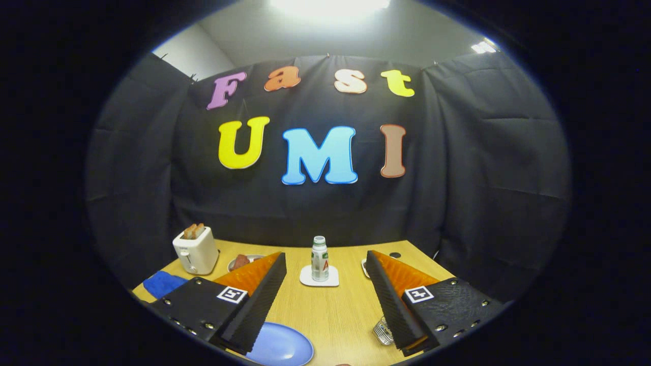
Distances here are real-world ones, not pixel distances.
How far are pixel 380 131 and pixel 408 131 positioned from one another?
15.7cm

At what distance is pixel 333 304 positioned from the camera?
1.183ft

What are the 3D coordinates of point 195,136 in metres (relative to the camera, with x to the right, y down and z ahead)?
(-0.751, -0.338, 0.660)

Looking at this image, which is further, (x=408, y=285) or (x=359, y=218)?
(x=359, y=218)

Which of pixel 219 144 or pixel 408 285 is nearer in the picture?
pixel 408 285

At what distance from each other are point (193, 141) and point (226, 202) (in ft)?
1.520

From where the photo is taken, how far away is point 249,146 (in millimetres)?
691

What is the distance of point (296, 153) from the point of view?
0.705 metres

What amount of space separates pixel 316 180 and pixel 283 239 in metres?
0.367

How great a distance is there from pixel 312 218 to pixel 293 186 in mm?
187

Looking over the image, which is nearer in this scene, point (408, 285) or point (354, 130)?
point (408, 285)

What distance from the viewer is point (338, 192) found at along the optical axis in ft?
2.431

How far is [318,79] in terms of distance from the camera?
66.7 cm

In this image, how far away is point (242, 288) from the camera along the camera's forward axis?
73 millimetres

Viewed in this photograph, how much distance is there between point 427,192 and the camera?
0.761m

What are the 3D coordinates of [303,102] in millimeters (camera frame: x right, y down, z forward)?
(-123, -469, 681)

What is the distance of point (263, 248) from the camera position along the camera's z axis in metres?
0.723
